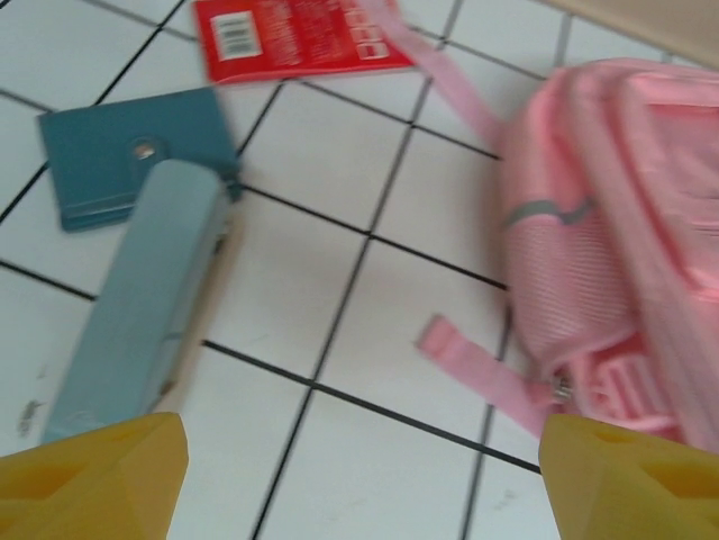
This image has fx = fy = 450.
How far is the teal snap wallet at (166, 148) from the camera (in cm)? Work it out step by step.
True span ≈ 10.3 cm
Edges: (50, 175), (230, 134)
Span in the image = sqrt((230 - 50)^2 + (175 - 134)^2) = 185 px
Distance from the camera = focal length * true span / span in the image = 450 * 10.3 / 185 = 25.1 cm
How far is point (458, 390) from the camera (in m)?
0.253
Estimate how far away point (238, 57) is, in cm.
31.6
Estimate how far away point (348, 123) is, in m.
0.317
